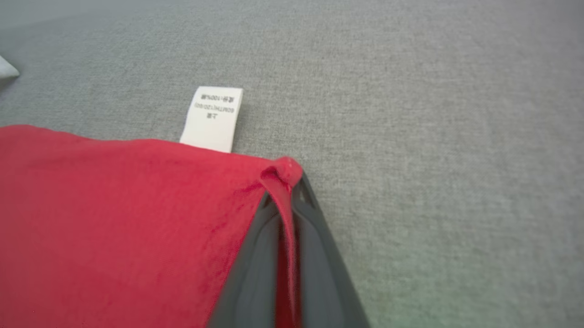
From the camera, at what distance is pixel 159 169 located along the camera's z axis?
0.102m

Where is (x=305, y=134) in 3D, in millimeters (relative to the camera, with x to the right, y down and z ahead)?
(7, -13, 108)

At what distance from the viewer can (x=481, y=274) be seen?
0.246ft

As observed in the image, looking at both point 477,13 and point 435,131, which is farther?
point 477,13

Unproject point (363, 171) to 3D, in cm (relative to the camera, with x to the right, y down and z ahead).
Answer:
(3.1, 0.5, 9.6)

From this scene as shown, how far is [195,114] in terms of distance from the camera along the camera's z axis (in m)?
0.108

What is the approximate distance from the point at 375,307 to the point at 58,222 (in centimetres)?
13.6

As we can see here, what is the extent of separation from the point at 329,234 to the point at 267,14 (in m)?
0.168

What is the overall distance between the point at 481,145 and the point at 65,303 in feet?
0.599

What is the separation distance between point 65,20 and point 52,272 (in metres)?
0.267

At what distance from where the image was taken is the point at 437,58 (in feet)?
0.407

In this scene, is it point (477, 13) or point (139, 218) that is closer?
point (139, 218)

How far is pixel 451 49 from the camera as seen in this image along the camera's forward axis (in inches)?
4.98

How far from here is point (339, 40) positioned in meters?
0.140

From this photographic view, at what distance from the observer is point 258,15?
0.167 m

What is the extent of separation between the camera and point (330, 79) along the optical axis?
0.406ft

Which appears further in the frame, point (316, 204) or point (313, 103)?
point (313, 103)

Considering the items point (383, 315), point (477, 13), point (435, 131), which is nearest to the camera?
point (383, 315)

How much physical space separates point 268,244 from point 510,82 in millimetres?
146

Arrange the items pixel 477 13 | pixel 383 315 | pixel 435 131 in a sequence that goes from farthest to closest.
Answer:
pixel 477 13, pixel 435 131, pixel 383 315

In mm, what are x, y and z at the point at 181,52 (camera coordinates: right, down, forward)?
(-76, -75, 151)

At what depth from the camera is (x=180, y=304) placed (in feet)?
0.250

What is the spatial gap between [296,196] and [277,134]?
0.037m
